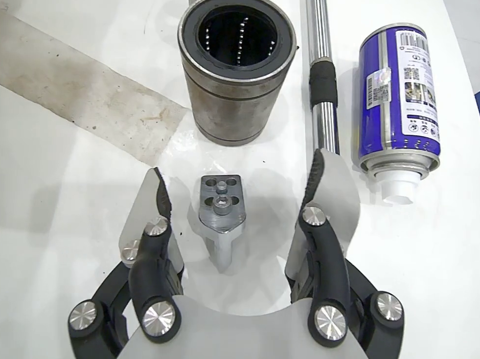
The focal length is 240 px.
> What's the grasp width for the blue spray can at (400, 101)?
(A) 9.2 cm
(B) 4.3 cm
B
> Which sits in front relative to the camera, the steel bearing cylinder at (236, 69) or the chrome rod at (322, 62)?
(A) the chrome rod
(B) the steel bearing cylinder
B
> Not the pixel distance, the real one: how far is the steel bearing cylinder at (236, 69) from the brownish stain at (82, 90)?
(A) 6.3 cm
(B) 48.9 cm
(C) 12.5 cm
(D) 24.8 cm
C
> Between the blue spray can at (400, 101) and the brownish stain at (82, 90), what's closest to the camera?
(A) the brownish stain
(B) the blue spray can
B
